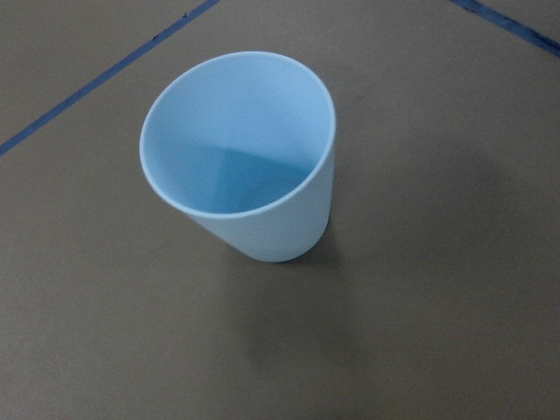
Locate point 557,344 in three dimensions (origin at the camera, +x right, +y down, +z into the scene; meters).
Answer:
(0.120, 0.057, 0.176)

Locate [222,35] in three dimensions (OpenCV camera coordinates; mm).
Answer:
(-43, -131, 302)

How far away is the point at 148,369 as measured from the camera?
0.677 ft

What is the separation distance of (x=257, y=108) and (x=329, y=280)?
0.303 feet

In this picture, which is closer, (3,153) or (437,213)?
(437,213)

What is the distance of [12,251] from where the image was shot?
25.4 cm

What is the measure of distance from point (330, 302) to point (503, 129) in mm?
135

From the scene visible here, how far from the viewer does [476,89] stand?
0.24 metres

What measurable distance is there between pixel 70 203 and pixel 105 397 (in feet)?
0.41

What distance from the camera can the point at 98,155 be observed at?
27.5 centimetres

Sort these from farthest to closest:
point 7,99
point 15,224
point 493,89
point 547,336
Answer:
point 7,99 > point 15,224 > point 493,89 > point 547,336

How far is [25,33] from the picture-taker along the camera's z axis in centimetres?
35.4

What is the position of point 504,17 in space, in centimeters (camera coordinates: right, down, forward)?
(14.3, -12.4, 25.8)

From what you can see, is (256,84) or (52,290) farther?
(52,290)

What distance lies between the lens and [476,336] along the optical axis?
183 mm

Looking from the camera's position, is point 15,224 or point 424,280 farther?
point 15,224

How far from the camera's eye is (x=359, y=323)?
0.20m

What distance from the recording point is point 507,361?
0.18 meters

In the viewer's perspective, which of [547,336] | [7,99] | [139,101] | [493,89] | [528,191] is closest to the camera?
[547,336]

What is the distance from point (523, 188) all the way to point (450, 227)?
0.141 ft

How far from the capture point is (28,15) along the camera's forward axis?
14.38 inches

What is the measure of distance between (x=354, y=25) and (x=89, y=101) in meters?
0.20

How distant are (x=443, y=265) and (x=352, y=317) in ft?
0.17
